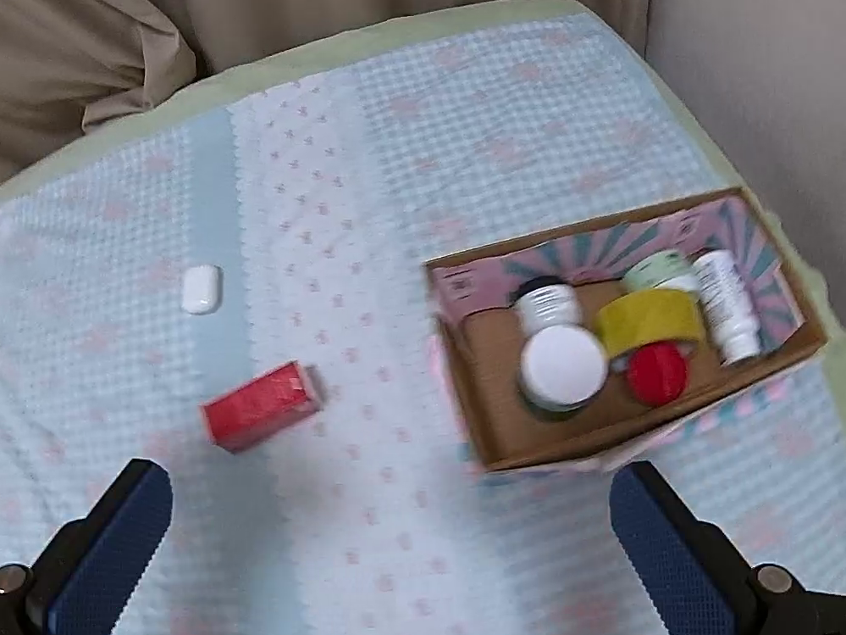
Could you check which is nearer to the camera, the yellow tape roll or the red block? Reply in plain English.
I'd say the yellow tape roll.
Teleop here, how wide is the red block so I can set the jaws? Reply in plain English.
I'd estimate 5.3 cm.
